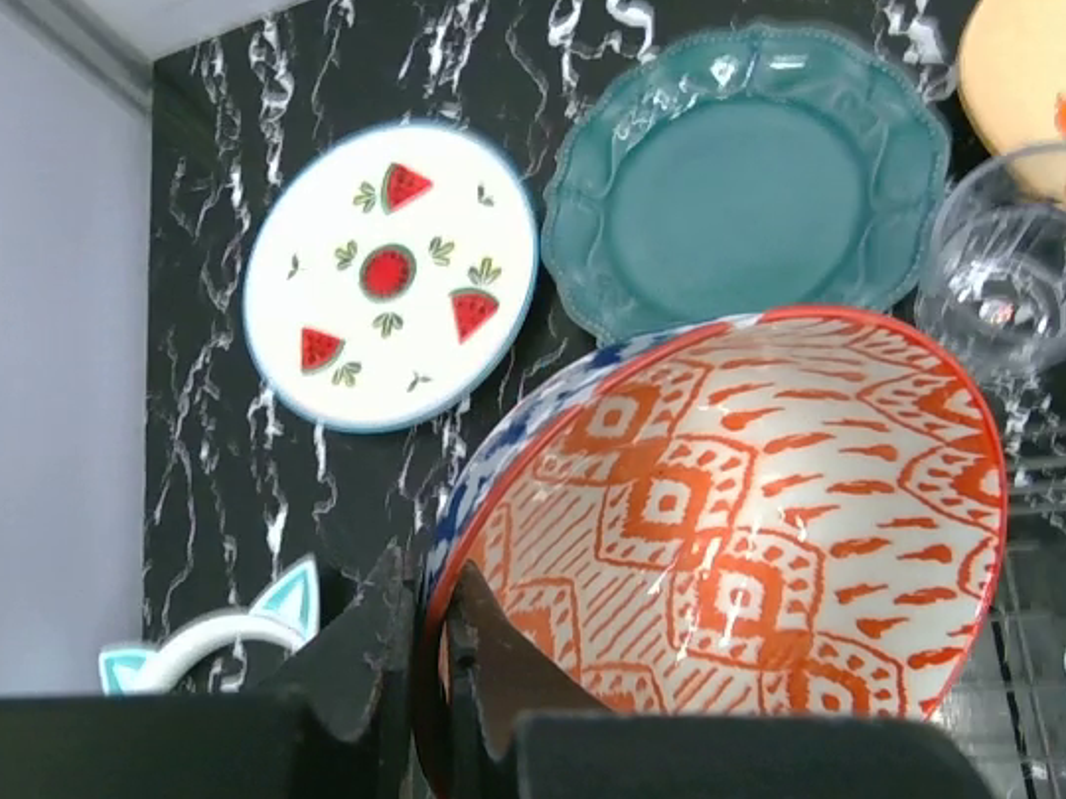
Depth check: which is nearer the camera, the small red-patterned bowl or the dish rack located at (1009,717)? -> The dish rack
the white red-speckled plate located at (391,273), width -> About 21 cm
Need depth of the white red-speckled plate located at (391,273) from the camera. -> About 50 cm
